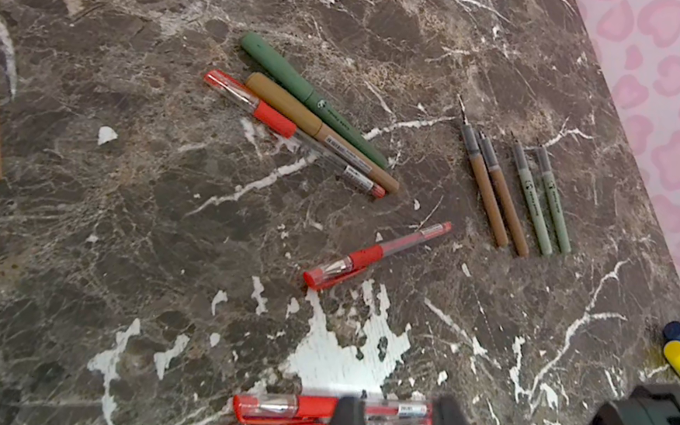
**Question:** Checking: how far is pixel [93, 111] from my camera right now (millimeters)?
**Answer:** about 287 mm

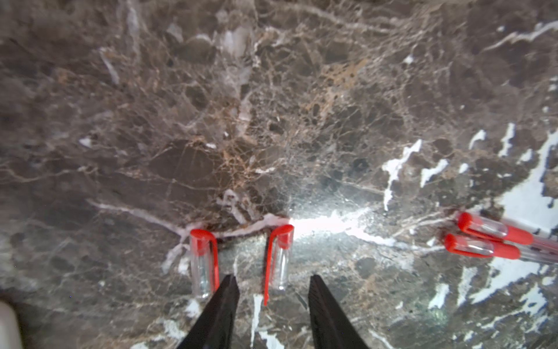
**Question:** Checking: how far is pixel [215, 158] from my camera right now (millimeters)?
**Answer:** about 98 mm

